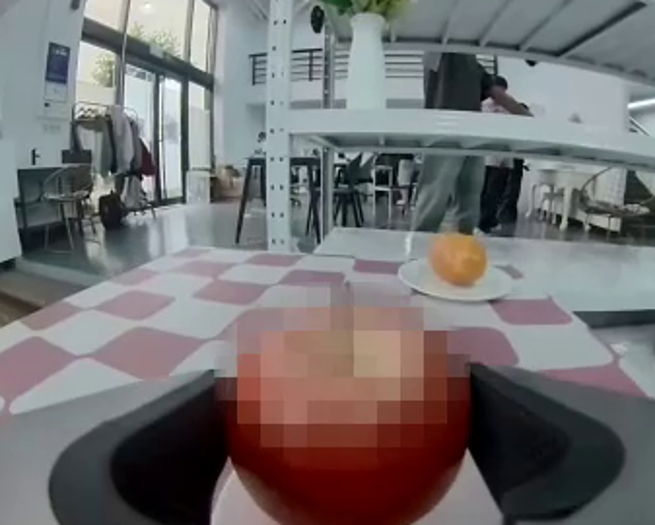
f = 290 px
- Does the gap between the lens and pixel <440, 14> exceed 0.5 m?
= Yes.
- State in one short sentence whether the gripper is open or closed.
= The gripper is partly open, with its jaws on either side of a round red fruit.
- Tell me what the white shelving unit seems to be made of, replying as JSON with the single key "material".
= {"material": "metal"}
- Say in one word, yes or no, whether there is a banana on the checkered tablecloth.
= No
- What's the depth of the apple @ <350, 428> in this frame in meters? Digits only.
= 0.08
